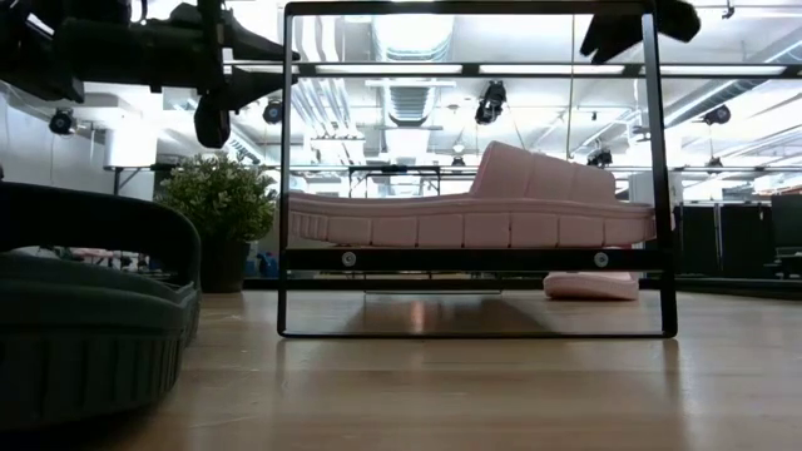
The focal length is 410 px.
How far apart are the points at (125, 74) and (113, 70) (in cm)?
1.0
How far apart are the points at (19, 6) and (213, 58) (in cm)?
15.4
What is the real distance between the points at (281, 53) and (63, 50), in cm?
18.6
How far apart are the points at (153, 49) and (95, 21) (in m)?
0.052
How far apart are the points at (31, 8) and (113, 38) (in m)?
0.066
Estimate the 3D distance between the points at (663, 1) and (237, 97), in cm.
46.1
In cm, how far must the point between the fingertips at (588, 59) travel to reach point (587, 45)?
2.0
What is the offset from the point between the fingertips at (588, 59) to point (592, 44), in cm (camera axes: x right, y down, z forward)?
-0.5, -0.8, -2.1
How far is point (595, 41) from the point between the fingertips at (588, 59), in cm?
2.6
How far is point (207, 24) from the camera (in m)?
0.393
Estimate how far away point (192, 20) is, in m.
0.412
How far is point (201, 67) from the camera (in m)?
0.397
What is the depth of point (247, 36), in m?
0.424
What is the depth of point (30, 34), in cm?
35.8
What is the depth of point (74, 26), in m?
0.357
